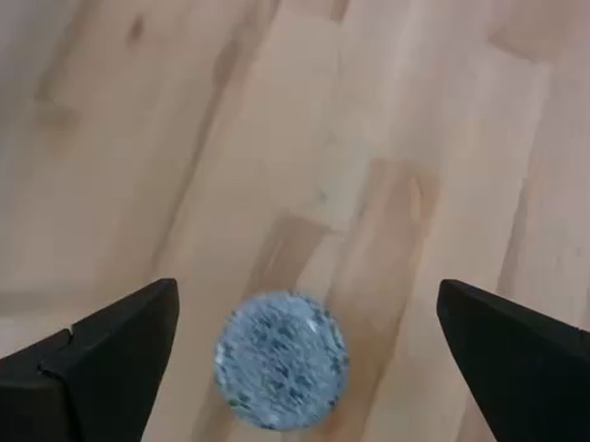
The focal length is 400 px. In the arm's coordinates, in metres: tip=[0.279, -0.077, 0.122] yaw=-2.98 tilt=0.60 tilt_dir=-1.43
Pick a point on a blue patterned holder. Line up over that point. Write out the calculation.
Blue patterned holder: at (283, 362)
Where the gripper would land: (294, 310)
Offset right in the image ~ -0.005 m
Offset up in the image ~ -0.024 m
Image right, in the arm's axes = (cos(yaw), sin(yaw)) = (cos(-2.98), sin(-2.98)) = (-0.987, -0.161)
Image up, in the arm's axes = (-sin(yaw), cos(yaw)) = (0.161, -0.987)
Move = offset right * image right + offset up * image up = -0.005 * (-0.987, -0.161) + (-0.024) * (0.161, -0.987) = (0.001, 0.024) m
Goal = tip + move = (0.279, -0.077) + (0.001, 0.024) = (0.280, -0.053) m
Distance to move = sqrt(0.001**2 + 0.024**2) = 0.024 m
Lined up already (within 0.02 m)? 0.024 >= 0.02, so no
